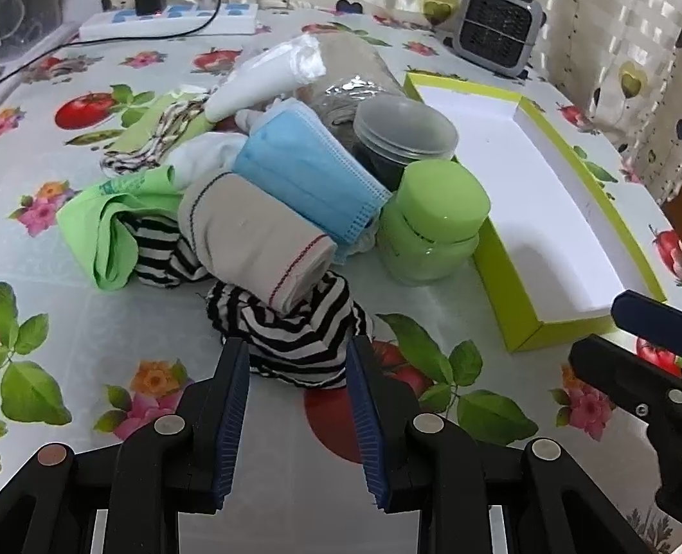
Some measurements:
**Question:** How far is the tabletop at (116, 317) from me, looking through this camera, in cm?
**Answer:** 19.2

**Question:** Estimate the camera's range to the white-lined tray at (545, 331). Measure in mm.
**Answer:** 206

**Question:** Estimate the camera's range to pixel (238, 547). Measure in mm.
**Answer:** 140

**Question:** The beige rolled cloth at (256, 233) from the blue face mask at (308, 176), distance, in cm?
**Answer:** 5.5

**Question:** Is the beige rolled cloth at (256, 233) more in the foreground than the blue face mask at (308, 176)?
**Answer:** Yes.

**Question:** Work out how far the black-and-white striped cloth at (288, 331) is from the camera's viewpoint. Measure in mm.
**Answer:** 179

